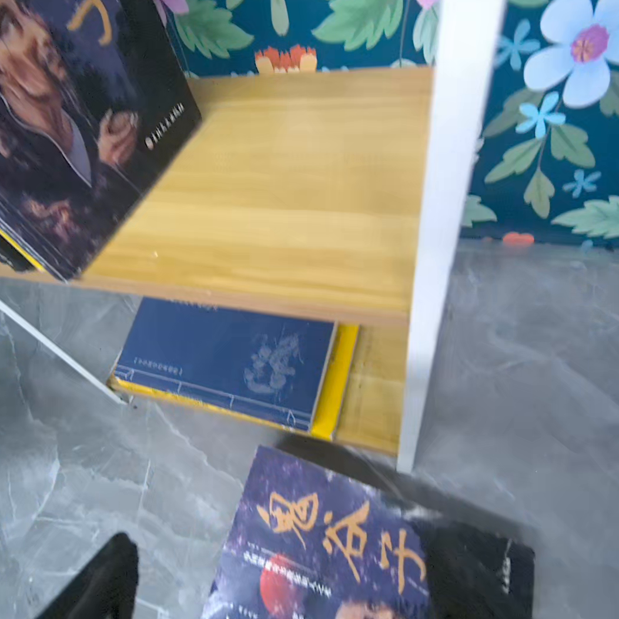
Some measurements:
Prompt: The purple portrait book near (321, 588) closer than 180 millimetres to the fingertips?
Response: Nope.

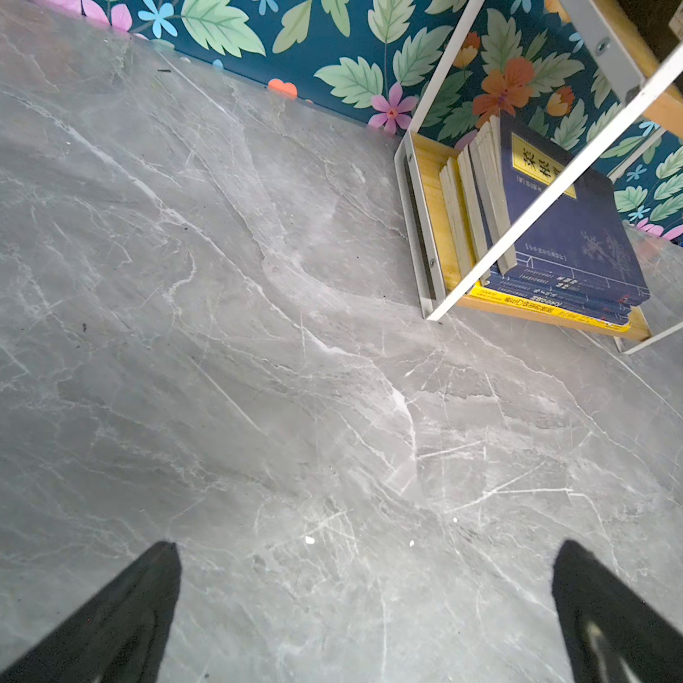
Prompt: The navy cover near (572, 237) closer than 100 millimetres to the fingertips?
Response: Nope.

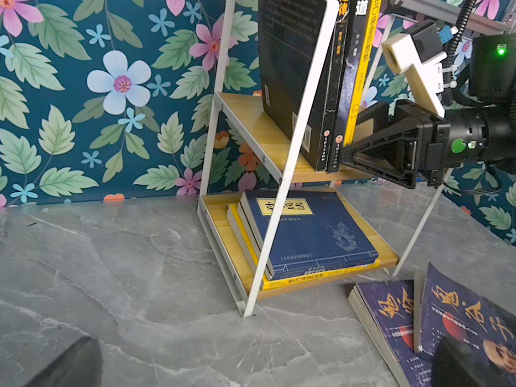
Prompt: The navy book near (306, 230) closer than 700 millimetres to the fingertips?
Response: Yep.

